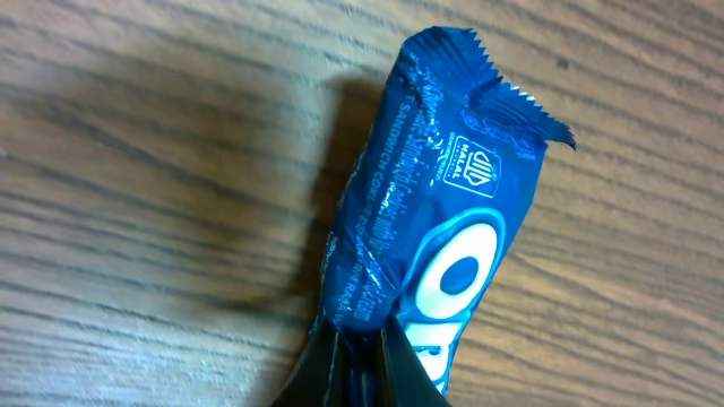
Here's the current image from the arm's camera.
The distance between the lens and the spot at pixel column 662, row 377 is 6.7 inches.
The distance between the lens and the spot at pixel column 554, row 159 is 5.2 inches.
The distance between the lens and the spot at pixel column 610, row 218 is 5.7 inches.
The distance between the lens and the spot at pixel column 342, row 50 is 4.1 inches.
The distance between the lens and the spot at pixel column 532, row 262 is 5.4 inches.
The distance between the lens and the spot at pixel column 353, row 258 is 3.3 inches.
